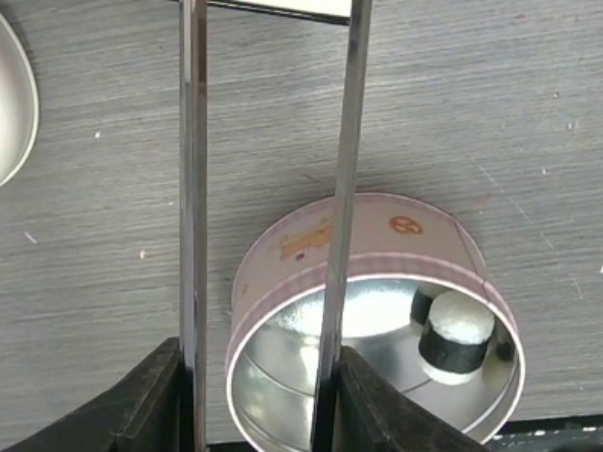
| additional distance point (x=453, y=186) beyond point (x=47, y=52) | 1.6 inches |
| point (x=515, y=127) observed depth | 10.8 inches |
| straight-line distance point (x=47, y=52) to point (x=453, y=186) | 7.4 inches |
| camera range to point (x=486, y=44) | 10.0 inches |
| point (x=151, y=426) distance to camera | 3.6 inches |
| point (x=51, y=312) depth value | 12.5 inches |
